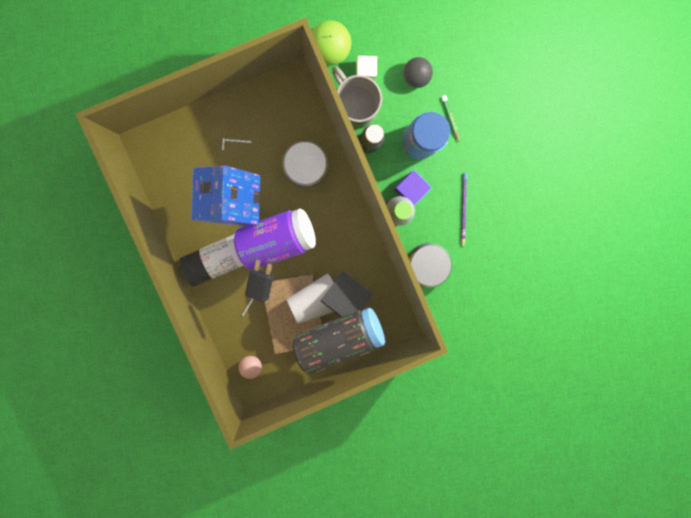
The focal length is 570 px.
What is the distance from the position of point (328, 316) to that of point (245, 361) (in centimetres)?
18.0

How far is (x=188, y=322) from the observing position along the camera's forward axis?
1000 mm

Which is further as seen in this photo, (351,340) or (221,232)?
(221,232)

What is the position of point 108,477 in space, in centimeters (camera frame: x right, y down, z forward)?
(-46.1, 42.6, 111.3)

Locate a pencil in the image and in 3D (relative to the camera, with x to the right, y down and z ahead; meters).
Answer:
(464, 207), at (0.233, -0.101, 1.120)

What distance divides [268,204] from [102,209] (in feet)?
1.03

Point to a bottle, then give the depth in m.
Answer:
(400, 210), 0.990 m

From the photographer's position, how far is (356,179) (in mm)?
1109

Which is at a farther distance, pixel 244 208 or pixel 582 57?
pixel 582 57

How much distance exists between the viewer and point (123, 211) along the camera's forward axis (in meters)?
0.92

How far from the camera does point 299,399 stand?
103.5 centimetres

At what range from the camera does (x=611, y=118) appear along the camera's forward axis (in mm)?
1137

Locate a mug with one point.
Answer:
(358, 97)

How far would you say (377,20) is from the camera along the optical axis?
1100 mm

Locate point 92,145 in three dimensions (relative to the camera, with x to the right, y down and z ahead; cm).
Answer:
(-40.4, -18.2, 91.5)

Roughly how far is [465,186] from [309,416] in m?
0.55

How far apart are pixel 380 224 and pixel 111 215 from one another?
20.10 inches

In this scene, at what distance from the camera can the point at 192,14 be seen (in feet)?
3.54

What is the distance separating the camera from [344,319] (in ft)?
3.17

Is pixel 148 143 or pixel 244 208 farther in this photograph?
pixel 148 143

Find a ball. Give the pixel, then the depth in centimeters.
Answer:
(250, 367), 107.3 centimeters
